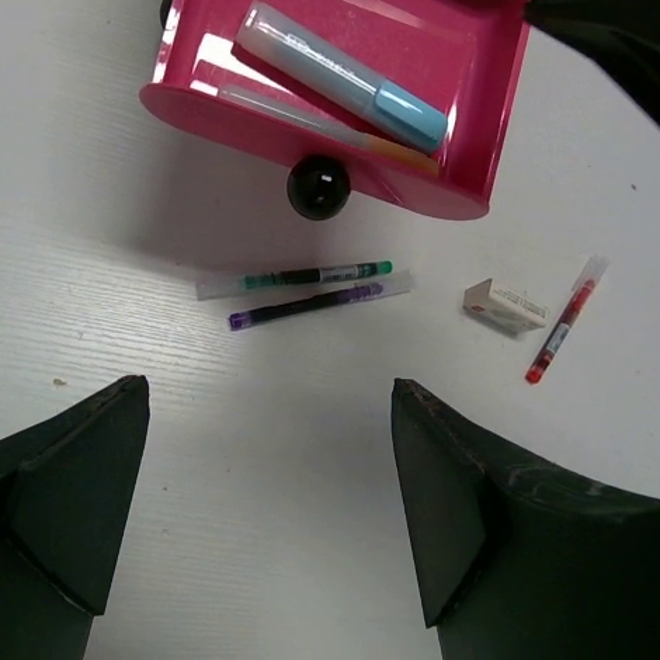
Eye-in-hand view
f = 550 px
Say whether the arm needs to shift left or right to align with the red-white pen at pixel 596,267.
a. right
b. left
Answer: a
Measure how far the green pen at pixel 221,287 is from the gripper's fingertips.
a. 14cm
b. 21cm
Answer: b
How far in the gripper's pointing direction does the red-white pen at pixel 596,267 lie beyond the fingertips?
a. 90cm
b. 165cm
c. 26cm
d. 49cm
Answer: c
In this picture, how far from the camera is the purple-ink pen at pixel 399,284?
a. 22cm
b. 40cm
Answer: b
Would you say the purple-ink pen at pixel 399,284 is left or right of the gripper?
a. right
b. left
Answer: a
